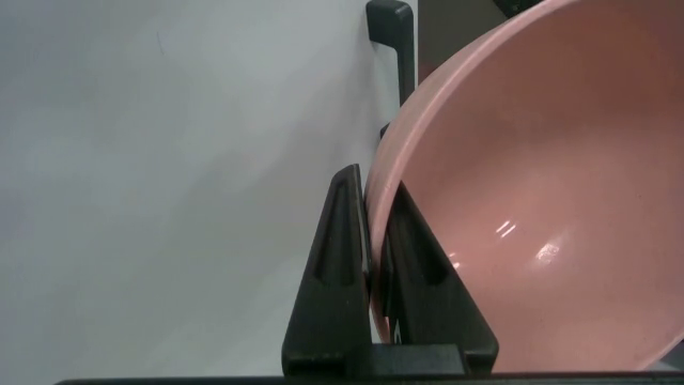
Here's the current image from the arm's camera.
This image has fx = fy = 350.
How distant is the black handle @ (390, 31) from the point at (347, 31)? 2.3 centimeters
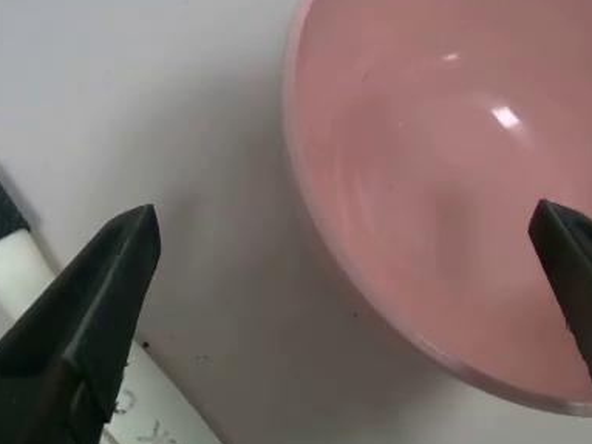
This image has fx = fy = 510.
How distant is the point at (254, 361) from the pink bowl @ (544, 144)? 13.4 centimeters
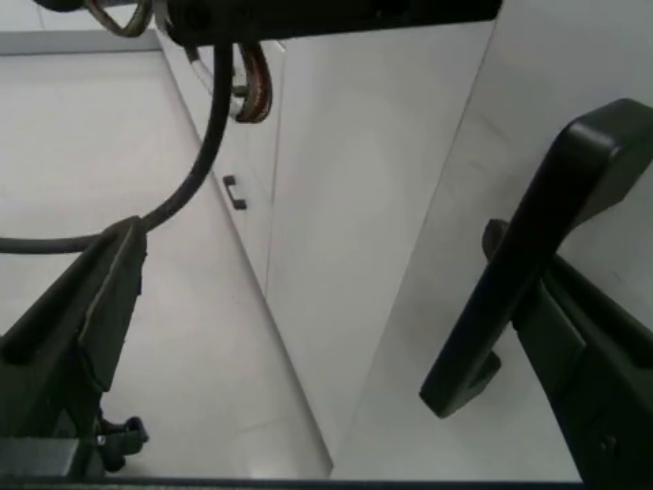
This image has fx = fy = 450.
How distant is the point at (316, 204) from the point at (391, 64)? 18.7 centimeters
